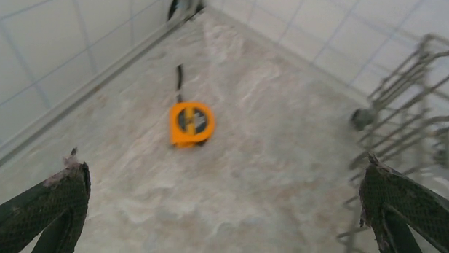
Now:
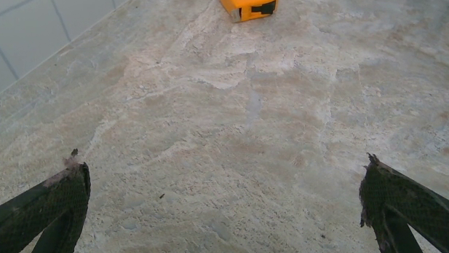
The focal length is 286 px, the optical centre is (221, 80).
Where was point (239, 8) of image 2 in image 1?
[174, 143]
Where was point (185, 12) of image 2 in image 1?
[138, 123]
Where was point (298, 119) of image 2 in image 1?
out of view
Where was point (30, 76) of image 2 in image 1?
[4, 175]
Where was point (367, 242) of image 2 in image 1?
out of view
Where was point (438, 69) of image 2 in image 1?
[294, 240]
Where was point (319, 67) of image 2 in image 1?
[210, 217]
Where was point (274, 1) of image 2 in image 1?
[205, 139]
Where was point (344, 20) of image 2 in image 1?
[256, 165]
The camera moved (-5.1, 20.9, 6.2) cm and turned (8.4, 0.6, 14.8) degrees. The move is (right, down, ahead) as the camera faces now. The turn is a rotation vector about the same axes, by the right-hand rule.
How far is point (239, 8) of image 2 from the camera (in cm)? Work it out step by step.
In image 1: (174, 143)
Lens distortion: small
Without the rotation = (174, 143) rotated by (-8.4, -0.6, -14.8) degrees = (193, 199)
Shift in y = 199 - 8 = 191 px
Pixels from centre = 199 - 80 = 119 px
Depth = (focal length · move down - pixels from centre · move ahead) / shift = (286 · 20.9 - 119 · 6.2) / 191 = (5977.4 - 737.8) / 191 = 5239.6 / 191 = 27.4 cm
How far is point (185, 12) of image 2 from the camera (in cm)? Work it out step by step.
In image 1: (138, 123)
Lens distortion: small
Without the rotation = (138, 123) rotated by (-8.4, -0.6, -14.8) degrees = (151, 188)
Shift in y = 188 - 12 = 176 px
Pixels from centre = 188 - 80 = 108 px
Depth = (focal length · move down - pixels from centre · move ahead) / shift = (286 · 20.9 - 108 · 6.2) / 176 = (5977.4 - 669.6) / 176 = 5307.8 / 176 = 30.2 cm
